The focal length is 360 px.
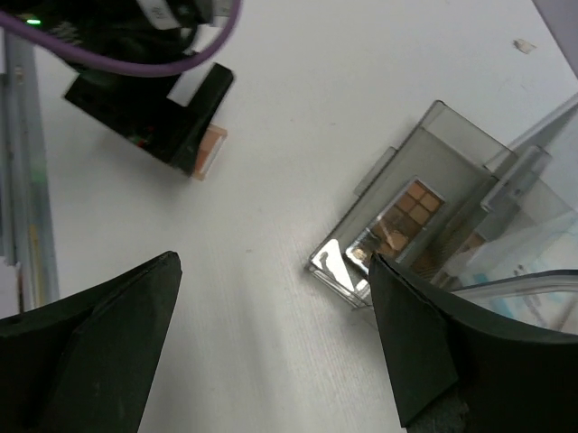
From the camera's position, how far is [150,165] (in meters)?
0.416

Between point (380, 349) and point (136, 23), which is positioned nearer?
point (136, 23)

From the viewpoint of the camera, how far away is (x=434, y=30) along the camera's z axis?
0.496 m

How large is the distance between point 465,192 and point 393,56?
0.689 feet

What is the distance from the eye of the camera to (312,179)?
1.382 ft

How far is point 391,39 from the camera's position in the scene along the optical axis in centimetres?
48.7

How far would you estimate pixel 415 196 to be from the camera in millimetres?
414

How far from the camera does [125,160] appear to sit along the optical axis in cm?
41.6

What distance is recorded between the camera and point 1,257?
37.3cm

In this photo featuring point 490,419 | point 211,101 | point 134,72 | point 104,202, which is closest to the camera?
point 490,419

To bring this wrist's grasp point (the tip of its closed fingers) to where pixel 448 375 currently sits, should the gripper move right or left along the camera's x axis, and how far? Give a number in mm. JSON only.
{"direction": "right", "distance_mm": 42}

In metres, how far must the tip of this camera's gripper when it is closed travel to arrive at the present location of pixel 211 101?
0.207

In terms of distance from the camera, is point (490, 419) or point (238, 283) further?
point (238, 283)

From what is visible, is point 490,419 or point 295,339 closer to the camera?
point 490,419

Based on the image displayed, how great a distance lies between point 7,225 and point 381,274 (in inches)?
16.77

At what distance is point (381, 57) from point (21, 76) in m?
0.468

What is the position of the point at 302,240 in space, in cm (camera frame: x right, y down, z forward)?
(1.4, 2.1, 40.0)

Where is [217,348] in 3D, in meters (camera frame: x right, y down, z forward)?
(-0.074, 0.130, 0.363)

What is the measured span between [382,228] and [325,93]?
0.628 ft

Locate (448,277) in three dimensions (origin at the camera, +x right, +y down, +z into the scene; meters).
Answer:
(0.115, 0.040, 0.255)

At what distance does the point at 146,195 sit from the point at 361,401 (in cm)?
32.2

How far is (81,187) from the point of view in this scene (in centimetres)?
40.4

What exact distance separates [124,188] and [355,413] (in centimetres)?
34.9

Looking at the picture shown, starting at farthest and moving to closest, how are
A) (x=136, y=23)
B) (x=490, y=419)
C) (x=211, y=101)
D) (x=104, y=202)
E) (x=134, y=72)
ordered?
(x=104, y=202) → (x=211, y=101) → (x=134, y=72) → (x=136, y=23) → (x=490, y=419)

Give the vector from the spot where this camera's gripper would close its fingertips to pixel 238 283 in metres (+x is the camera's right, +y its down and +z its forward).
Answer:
(-0.048, 0.050, 0.233)

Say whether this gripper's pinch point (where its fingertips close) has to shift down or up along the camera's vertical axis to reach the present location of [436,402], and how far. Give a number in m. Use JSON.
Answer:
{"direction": "down", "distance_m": 0.027}

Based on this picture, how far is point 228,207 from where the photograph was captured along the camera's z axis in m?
0.406
